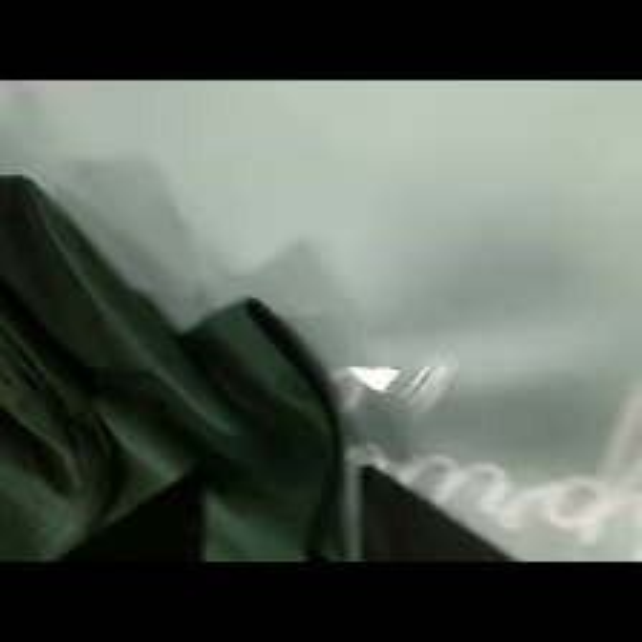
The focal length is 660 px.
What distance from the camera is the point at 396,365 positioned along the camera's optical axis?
15.7 cm

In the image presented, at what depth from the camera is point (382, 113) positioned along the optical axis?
124 millimetres

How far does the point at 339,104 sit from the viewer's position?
128mm

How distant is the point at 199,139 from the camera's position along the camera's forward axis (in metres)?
0.153

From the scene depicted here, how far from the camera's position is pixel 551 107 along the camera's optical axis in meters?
0.108

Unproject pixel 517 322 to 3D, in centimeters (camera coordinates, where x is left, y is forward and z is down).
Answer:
(-4.8, 13.3, -0.7)

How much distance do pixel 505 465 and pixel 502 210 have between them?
0.211 ft

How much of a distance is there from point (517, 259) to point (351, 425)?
68 mm

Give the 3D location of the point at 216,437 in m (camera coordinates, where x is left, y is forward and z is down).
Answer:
(0.019, 0.199, 0.024)

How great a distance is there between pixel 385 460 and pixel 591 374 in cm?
6.2

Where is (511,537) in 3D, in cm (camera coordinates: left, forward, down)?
(-5.9, 16.7, 4.6)

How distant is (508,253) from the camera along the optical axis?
4.91 inches

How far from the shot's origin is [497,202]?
0.395ft

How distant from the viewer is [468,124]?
0.116m

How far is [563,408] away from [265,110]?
3.50 inches

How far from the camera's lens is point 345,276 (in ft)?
0.491

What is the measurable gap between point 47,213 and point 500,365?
0.137 meters

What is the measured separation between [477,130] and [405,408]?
0.233 ft
